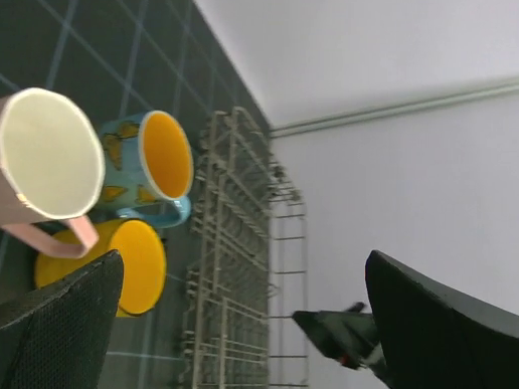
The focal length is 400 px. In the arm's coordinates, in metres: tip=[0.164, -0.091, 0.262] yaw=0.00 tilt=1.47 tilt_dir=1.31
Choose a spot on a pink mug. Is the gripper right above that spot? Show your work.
Pink mug: at (17, 162)
Where the gripper would land: left of the picture
Gap right in the picture ≈ 0.026 m
Gap up in the picture ≈ 0.099 m
Picture right, in the arm's axes = (cos(yaw), sin(yaw)) = (cos(0.00), sin(0.00)) = (1.000, 0.000)
Picture up, in the arm's axes = (-sin(yaw), cos(yaw)) = (0.000, 1.000)
Move = gap right × picture right + gap up × picture up = 0.026 × (1.000, 0.000) + 0.099 × (0.000, 1.000) = (0.026, 0.099) m
New position = tip + move = (0.164, -0.091) + (0.026, 0.099) = (0.190, 0.008) m
Distance to move = √(0.026² + 0.099²) = 0.102 m
Lined up (within 0.02 m)? 0.102 ≥ 0.02, so no
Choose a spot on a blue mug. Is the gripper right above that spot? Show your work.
Blue mug: at (138, 161)
Where the gripper would land: left of the picture
Gap right in the picture ≈ 0.098 m
Gap up in the picture ≈ 0.131 m
Picture right, in the arm's axes = (cos(yaw), sin(yaw)) = (cos(0.00), sin(0.00)) = (1.000, 0.000)
Picture up, in the arm's axes = (-sin(yaw), cos(yaw)) = (0.000, 1.000)
Move = gap right × picture right + gap up × picture up = 0.098 × (1.000, 0.000) + 0.131 × (0.000, 1.000) = (0.098, 0.131) m
New position = tip + move = (0.164, -0.091) + (0.098, 0.131) = (0.262, 0.040) m
Distance to move = √(0.098² + 0.131²) = 0.164 m
Lined up (within 0.02 m)? 0.164 ≥ 0.02, so no
